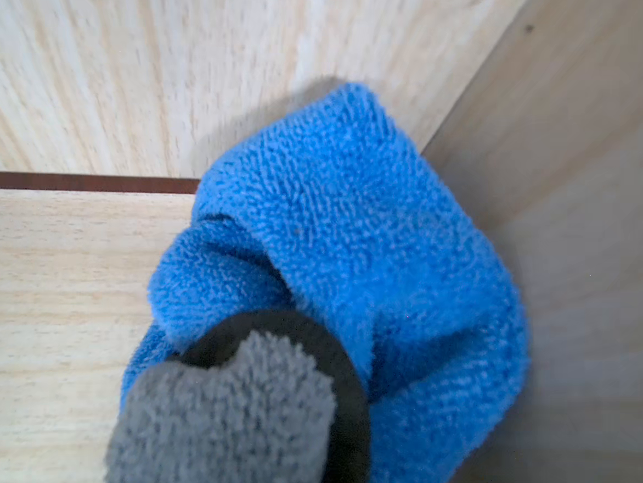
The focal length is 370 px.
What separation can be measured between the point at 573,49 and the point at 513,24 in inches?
0.61

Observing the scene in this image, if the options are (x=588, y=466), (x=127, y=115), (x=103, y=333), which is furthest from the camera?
(x=103, y=333)

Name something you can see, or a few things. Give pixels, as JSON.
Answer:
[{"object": "cloth", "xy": [358, 258]}]

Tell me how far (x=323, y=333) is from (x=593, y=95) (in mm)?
57

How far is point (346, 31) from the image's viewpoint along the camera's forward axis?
79mm

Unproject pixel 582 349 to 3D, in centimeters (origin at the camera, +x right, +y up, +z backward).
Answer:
(4.4, -1.8, -6.9)

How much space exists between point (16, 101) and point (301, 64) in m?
0.069

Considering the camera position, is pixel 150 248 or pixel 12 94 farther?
pixel 150 248

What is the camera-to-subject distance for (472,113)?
0.306 ft

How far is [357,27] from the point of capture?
79 millimetres

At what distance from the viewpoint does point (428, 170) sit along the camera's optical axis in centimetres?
8.2

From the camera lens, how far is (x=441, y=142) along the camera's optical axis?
105 millimetres

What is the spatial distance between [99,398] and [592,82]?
138mm

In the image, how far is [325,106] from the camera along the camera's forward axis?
0.082m

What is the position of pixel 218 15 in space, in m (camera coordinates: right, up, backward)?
(-0.020, 0.041, -0.072)

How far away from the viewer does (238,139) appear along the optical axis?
0.102 metres

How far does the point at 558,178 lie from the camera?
0.074 metres

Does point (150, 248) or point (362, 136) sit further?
point (150, 248)
